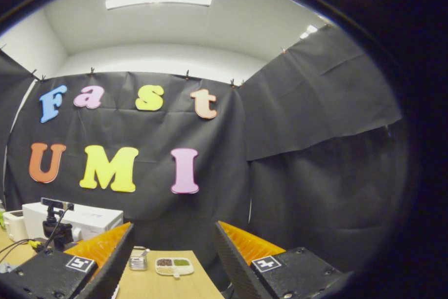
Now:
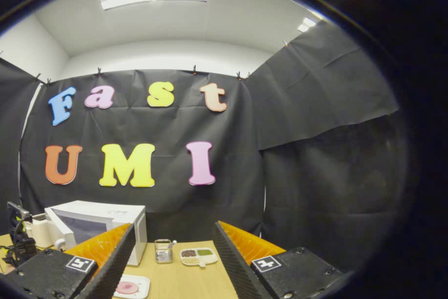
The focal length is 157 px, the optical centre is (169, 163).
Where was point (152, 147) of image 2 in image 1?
[136, 151]
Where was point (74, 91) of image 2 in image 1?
[65, 89]
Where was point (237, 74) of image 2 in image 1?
[231, 82]
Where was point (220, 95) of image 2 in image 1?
[210, 102]
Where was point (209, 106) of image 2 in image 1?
[198, 112]
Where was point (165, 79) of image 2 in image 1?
[156, 82]
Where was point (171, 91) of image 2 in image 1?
[160, 95]
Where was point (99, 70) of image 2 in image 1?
[92, 70]
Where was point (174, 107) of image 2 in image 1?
[162, 111]
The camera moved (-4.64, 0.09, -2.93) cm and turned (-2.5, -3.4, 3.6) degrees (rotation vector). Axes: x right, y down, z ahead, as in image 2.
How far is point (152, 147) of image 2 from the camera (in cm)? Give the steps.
Same point in image 1: (136, 151)
Lens distortion: small
Without the rotation = (136, 151) rotated by (2.5, 3.4, -3.6) degrees = (145, 146)
Parallax in x = 145 - 152 = -7 px, too small to triangulate
Depth ≈ 95.6 cm
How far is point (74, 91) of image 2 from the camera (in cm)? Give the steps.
Same point in image 1: (65, 89)
Lens distortion: too large to triangulate
Depth ≈ 94.8 cm
